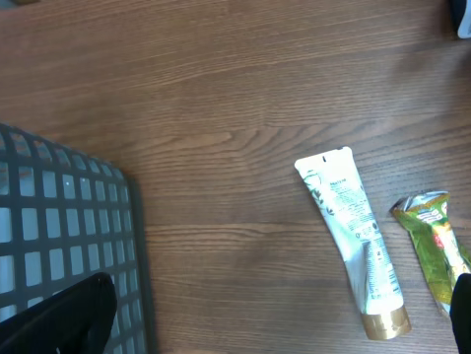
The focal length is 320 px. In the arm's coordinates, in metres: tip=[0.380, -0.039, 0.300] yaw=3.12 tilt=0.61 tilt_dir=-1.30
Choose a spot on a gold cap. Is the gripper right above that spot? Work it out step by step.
Gold cap: at (387, 325)
Where the gripper would land: (325, 237)
Offset right in the image ≈ 0.065 m
Offset up in the image ≈ -0.086 m
Image right, in the arm's axes = (cos(yaw), sin(yaw)) = (cos(3.12), sin(3.12)) = (-1.000, 0.022)
Image up, in the arm's axes = (-sin(yaw), cos(yaw)) = (-0.022, -1.000)
Move = offset right × image right + offset up × image up = 0.065 × (-1.000, 0.022) + (-0.086) × (-0.022, -1.000) = (-0.063, 0.087) m
Target = tip + move = (0.380, -0.039) + (-0.063, 0.087) = (0.317, 0.048) m
Distance to move = √((-0.063)² + 0.087²) = 0.107 m
Lined up (within 0.02 m)? 0.107 ≥ 0.02, so no
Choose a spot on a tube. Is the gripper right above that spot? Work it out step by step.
Tube: at (328, 171)
Where the gripper would land: (325, 237)
Offset right in the image ≈ 0.004 m
Offset up in the image ≈ 0.077 m
Image right, in the arm's axes = (cos(yaw), sin(yaw)) = (cos(3.12), sin(3.12)) = (-1.000, 0.022)
Image up, in the arm's axes = (-sin(yaw), cos(yaw)) = (-0.022, -1.000)
Move = offset right × image right + offset up × image up = 0.004 × (-1.000, 0.022) + 0.077 × (-0.022, -1.000) = (-0.006, -0.077) m
Target = tip + move = (0.380, -0.039) + (-0.006, -0.077) = (0.374, -0.116) m
Distance to move = √((-0.006)² + (-0.077)²) = 0.077 m
Lined up (within 0.02 m)? 0.077 ≥ 0.02, so no
